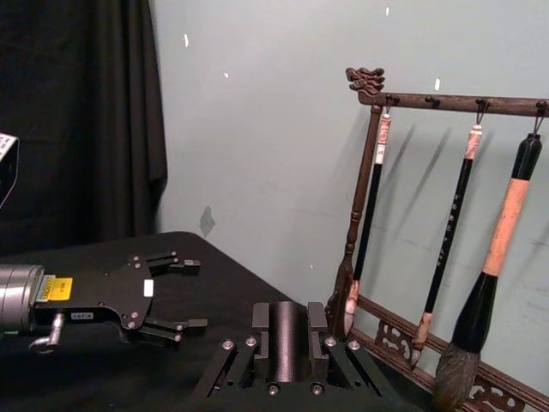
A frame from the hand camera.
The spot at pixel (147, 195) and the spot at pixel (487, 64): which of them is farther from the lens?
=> Probably the spot at pixel (147, 195).
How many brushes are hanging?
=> Three brushes are hanging.
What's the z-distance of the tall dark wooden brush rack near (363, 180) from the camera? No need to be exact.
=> Somewhere near 38 cm.
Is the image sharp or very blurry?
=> Fairly sharp, slightly soft
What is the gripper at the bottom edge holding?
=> It doesn't appear to be holding anything.
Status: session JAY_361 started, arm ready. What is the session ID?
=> The session ID is JAY_361.
